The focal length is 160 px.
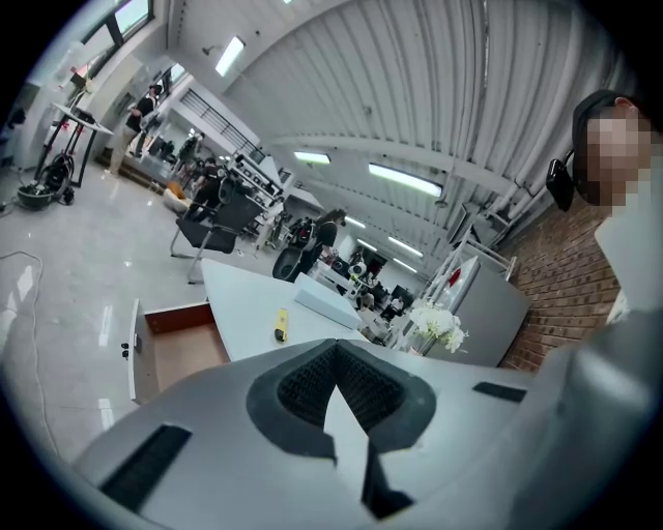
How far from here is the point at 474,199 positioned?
1.905 m

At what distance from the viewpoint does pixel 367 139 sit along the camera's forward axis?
7.288ft

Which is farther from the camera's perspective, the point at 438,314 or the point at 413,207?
the point at 413,207

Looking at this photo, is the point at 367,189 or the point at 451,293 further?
the point at 367,189

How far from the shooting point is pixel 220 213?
152.1 centimetres

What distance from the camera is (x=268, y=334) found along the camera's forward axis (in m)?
0.338

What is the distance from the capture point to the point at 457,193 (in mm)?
2076

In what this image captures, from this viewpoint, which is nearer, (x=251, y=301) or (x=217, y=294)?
(x=217, y=294)

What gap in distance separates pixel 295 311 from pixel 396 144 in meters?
2.661

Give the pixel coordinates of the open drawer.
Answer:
(171,348)

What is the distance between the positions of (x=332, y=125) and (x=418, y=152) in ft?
5.449

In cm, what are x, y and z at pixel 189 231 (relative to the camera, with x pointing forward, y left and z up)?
(114.3, 135.7, 29.4)

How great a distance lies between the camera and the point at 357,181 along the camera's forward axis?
3.790 metres

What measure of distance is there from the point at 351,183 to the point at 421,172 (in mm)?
2181

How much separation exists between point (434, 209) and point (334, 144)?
7.985ft

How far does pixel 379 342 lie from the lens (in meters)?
2.482

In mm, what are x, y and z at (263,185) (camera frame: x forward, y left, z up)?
(4199, 2120, 2308)

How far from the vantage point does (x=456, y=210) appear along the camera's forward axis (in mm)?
2445
